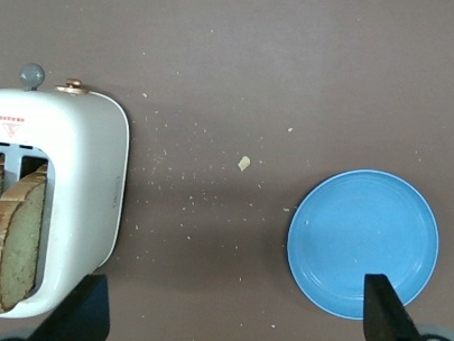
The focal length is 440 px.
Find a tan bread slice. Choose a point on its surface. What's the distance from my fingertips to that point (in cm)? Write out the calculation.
Where the fingertips would meet: pixel (237, 283), depth ≈ 16.4 cm
Tan bread slice: pixel (8, 251), depth ≈ 35.4 cm
Forward = object depth - fingertip depth = 35.4 - 16.4 = 19.0 cm
Right of the fingertips ≈ -20.0 cm
Down from the fingertips ≈ 4.7 cm
Distance = √(forward² + right² + down²) = √(19.0² + (-20.0)² + 4.7²) = 28.0 cm
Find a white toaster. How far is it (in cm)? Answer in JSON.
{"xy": [73, 128], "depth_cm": 41.5}
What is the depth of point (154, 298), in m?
0.581
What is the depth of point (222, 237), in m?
0.580
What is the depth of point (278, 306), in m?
0.586
